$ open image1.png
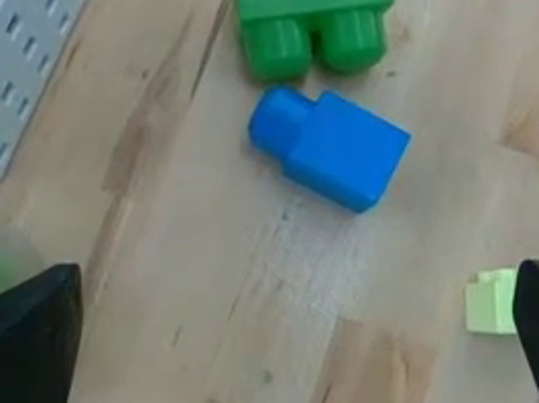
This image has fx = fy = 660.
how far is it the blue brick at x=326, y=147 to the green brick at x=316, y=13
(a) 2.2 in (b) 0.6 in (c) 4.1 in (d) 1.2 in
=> a
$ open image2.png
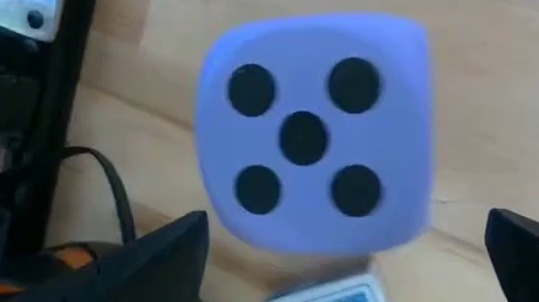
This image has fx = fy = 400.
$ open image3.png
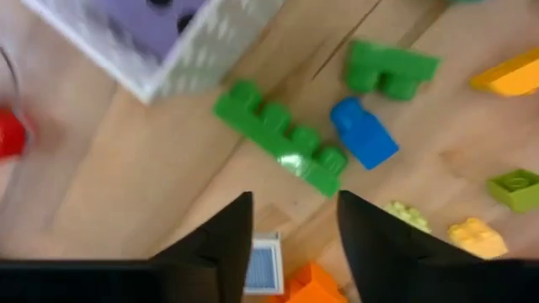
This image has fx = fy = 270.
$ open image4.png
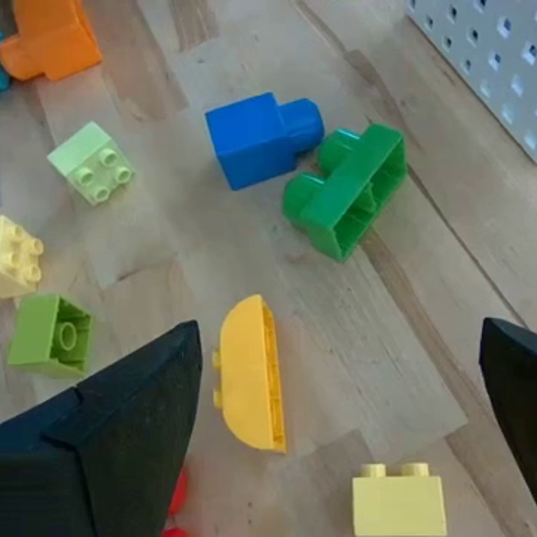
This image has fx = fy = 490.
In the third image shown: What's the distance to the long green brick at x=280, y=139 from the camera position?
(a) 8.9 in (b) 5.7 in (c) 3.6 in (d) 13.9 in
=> a
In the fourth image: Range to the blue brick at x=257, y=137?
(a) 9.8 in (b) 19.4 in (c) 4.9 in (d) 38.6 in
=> a
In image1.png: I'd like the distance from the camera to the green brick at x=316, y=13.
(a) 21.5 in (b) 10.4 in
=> b
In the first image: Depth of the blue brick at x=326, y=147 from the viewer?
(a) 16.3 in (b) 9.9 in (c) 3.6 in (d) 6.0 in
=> b
